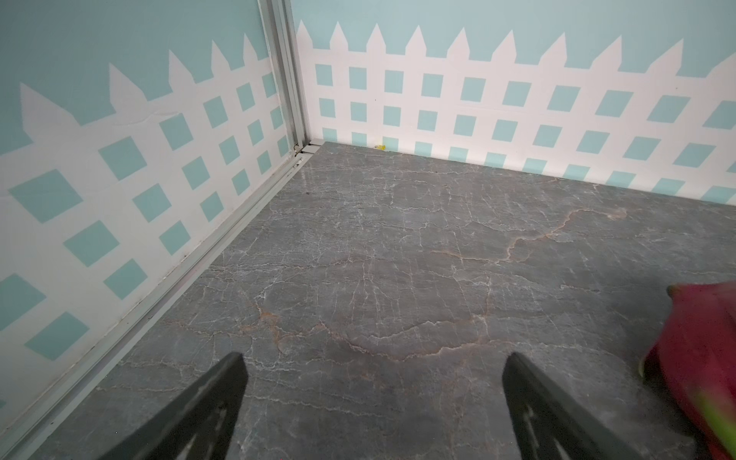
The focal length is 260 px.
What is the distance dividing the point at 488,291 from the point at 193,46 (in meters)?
0.39

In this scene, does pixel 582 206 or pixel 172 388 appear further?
pixel 582 206

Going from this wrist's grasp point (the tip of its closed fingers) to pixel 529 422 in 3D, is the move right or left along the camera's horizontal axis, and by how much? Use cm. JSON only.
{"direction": "right", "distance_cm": 5.1}

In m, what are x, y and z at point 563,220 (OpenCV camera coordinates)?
(0.228, -0.002, 0.307)

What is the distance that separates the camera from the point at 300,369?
19.1cm

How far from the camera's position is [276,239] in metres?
0.28

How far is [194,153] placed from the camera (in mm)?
311

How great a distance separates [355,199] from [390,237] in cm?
7.8

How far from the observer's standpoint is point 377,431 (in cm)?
16.5

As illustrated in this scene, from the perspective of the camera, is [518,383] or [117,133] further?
[117,133]

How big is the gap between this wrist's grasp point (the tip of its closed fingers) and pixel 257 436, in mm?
125

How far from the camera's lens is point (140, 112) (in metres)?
0.25

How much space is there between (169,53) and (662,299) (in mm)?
524

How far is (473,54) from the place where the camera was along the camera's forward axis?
35.3cm

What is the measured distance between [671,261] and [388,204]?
299 millimetres

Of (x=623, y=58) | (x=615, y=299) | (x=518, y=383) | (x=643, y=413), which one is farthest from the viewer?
(x=623, y=58)

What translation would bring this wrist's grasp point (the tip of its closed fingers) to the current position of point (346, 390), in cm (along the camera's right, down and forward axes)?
(-1.7, 6.0, 8.7)

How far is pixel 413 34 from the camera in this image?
36.0 cm

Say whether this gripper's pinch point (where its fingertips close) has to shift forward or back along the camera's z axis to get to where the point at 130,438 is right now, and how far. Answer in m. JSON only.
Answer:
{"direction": "back", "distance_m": 0.035}

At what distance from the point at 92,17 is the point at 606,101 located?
1.813 feet

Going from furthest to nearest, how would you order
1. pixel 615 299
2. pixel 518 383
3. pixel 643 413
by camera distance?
pixel 615 299 > pixel 643 413 > pixel 518 383

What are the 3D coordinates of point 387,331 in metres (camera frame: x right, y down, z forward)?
(0.012, 0.084, 0.211)

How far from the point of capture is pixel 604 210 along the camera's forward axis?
32.1 centimetres

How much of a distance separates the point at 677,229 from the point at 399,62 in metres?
0.40

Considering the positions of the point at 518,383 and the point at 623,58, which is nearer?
the point at 518,383

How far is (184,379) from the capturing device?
0.608 ft

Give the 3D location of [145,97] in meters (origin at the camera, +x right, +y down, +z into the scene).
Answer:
(-0.221, -0.113, 0.250)
